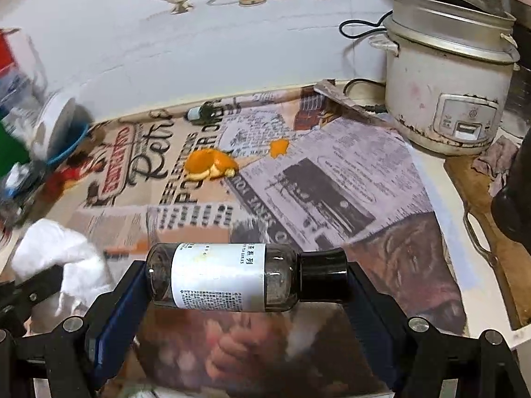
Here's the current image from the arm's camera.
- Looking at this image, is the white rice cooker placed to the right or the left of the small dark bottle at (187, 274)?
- right
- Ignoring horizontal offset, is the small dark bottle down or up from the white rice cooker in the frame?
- down
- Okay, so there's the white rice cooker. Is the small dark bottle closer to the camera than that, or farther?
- closer
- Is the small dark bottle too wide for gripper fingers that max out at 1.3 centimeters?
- yes
